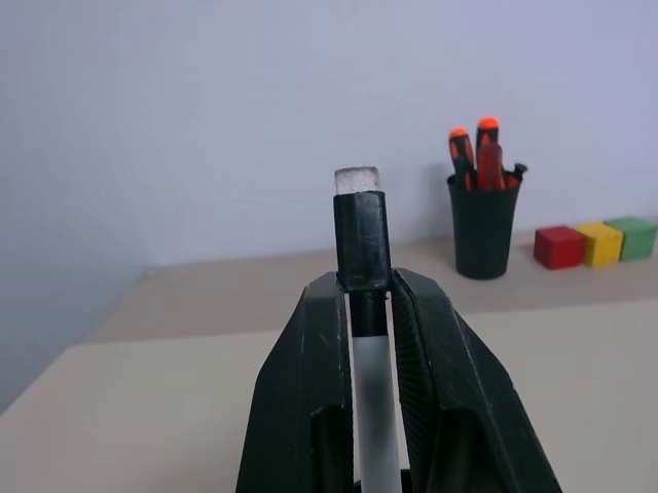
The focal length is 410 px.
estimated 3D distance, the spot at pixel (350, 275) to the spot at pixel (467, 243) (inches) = 17.1
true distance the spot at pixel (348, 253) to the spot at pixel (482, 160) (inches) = 15.9
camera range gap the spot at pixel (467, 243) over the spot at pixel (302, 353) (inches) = 17.0
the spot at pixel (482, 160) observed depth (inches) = 17.8
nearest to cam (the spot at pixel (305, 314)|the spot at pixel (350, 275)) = spot at pixel (305, 314)
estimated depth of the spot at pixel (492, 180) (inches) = 18.0
